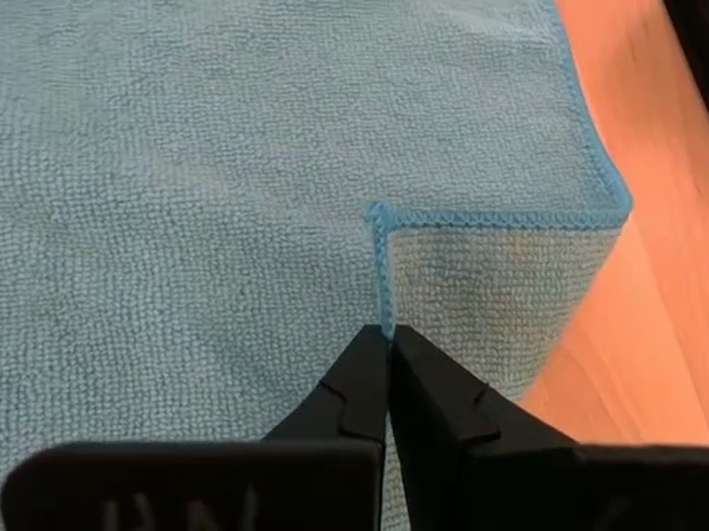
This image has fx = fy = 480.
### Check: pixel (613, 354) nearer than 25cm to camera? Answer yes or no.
Yes.

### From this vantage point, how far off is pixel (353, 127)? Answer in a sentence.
It's about 14.6cm away.

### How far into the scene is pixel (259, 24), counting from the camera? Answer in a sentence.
Pixel (259, 24) sits about 15.1cm away.

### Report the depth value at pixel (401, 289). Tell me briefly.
Maybe 12.9cm.

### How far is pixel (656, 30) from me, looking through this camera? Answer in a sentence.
I'd estimate 18.0cm.

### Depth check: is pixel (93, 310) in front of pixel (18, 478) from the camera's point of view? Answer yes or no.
No.

